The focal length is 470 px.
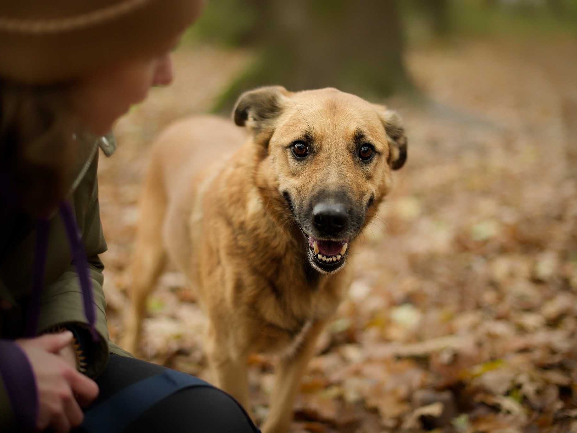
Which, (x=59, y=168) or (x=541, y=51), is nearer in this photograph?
(x=59, y=168)

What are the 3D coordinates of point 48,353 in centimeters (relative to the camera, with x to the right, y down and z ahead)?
(-58, 33, 113)

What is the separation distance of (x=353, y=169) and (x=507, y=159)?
4990mm

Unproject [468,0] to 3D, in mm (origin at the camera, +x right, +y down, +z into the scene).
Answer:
(6685, -8020, 17395)

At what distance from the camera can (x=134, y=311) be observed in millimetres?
3384

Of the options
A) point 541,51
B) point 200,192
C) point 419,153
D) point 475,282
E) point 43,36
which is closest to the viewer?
point 43,36

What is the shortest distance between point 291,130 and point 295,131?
3cm

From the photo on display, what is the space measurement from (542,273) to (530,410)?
5.31ft

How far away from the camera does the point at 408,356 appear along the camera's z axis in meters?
3.03

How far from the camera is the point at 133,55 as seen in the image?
104 cm

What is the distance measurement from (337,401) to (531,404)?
103cm

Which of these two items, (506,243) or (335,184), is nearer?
(335,184)

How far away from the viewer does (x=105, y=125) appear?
3.83 feet

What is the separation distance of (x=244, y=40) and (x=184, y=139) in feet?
36.7

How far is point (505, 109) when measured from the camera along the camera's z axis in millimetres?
8771

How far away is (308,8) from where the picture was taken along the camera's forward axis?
23.4 ft

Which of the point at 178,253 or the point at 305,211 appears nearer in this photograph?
the point at 305,211

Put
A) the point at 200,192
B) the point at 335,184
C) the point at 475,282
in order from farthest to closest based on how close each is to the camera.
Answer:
1. the point at 475,282
2. the point at 200,192
3. the point at 335,184

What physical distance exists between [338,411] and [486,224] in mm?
2808

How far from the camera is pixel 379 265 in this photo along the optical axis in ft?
14.0

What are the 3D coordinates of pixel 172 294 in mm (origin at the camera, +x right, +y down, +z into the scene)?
(-1022, 686, 4139)

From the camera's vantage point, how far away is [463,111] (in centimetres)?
815

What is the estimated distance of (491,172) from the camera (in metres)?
5.93
